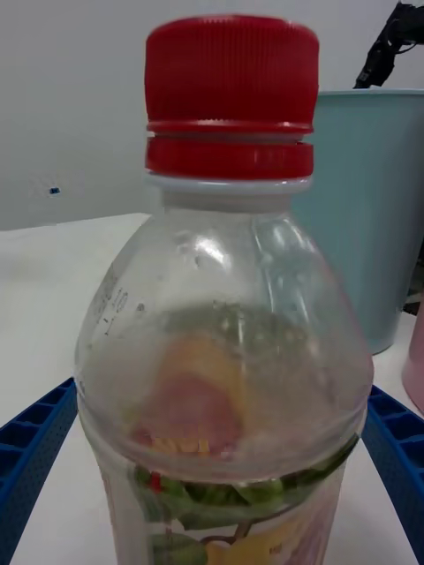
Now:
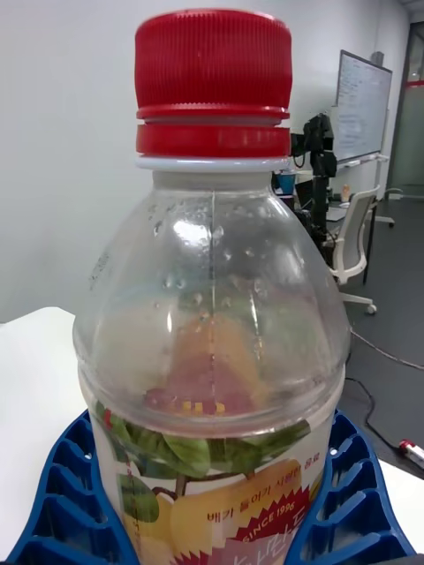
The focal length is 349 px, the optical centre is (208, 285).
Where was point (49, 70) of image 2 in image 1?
out of view
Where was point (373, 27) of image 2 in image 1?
out of view
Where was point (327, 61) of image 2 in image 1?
out of view
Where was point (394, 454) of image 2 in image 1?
out of view
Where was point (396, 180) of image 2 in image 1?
out of view
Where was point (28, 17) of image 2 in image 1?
out of view
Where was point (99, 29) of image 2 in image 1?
out of view
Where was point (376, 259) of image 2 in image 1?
out of view
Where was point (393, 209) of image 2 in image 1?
out of view
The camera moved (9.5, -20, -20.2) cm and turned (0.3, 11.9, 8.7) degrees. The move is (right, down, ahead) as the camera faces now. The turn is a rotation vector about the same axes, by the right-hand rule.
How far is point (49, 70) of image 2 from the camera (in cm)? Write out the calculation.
Same point in image 1: out of view, so can't triangulate
Depth ≈ 136.3 cm
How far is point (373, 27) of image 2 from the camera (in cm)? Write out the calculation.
Same point in image 1: out of view, so can't triangulate
Depth ≈ 410.0 cm
